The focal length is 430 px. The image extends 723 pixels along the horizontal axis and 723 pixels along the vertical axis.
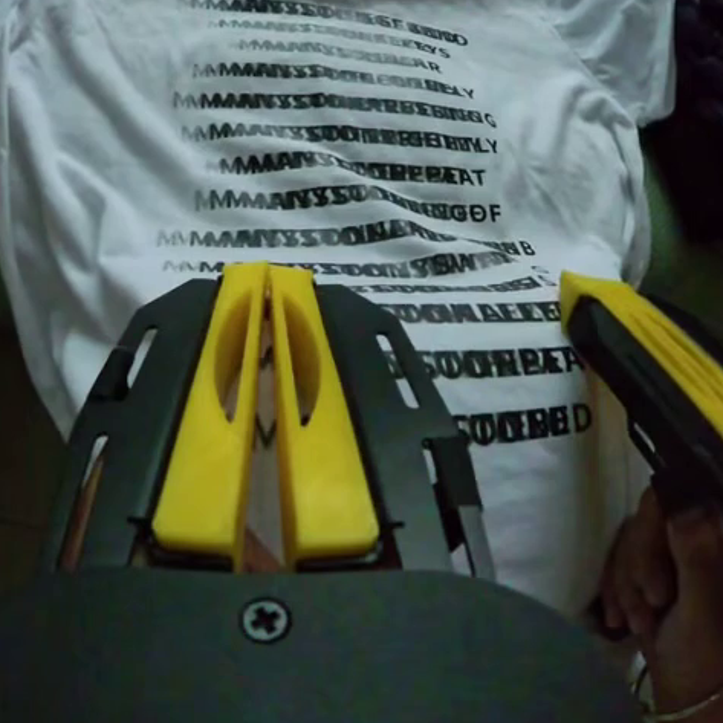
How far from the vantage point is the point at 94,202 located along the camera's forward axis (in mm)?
227

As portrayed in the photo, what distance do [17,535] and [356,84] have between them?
799 millimetres

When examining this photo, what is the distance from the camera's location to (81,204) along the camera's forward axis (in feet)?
0.733

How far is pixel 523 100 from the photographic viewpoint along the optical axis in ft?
1.141

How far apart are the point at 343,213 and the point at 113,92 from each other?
0.192 m

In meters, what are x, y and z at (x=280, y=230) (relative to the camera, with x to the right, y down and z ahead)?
(-0.051, -0.084, 0.263)

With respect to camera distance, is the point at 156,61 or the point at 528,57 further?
the point at 528,57

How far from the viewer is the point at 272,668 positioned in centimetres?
4.7

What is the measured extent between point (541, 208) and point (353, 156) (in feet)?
0.532

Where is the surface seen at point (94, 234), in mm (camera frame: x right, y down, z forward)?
(-167, -77, 226)

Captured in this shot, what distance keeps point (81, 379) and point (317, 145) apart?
0.757 feet

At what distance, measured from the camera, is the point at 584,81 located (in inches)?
15.03

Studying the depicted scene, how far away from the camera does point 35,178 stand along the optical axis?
20.7cm

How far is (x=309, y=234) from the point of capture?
0.267m

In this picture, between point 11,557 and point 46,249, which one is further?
point 11,557

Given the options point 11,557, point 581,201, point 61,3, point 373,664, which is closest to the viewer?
point 373,664

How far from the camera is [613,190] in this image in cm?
35.9

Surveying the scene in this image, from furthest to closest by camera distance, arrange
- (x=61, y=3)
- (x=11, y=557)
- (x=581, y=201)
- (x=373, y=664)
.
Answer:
1. (x=11, y=557)
2. (x=581, y=201)
3. (x=61, y=3)
4. (x=373, y=664)

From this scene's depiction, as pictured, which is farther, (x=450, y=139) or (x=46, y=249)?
(x=450, y=139)

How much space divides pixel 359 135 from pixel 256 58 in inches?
4.17

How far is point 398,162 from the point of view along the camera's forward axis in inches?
11.62

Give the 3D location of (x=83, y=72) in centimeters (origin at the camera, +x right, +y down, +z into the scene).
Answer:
(-19.8, -21.0, 22.2)

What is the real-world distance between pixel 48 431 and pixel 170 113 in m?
0.553
